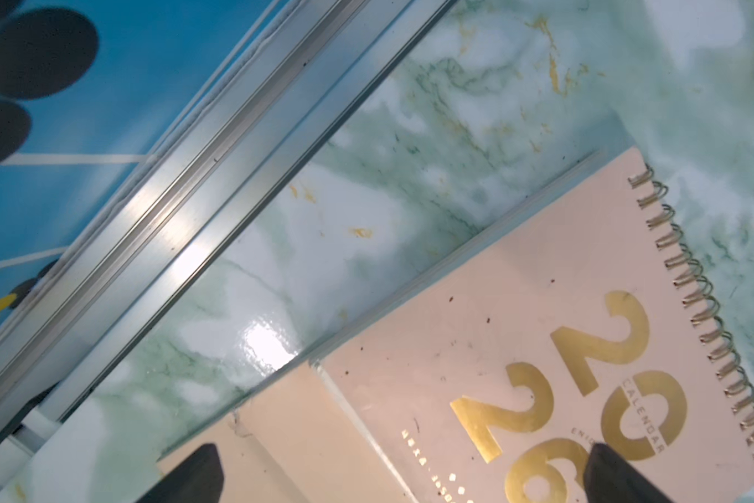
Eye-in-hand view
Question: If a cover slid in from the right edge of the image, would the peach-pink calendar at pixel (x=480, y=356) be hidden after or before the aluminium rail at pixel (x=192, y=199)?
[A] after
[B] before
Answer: B

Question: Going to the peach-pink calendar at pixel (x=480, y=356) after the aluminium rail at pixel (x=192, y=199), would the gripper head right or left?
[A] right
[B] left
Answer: A

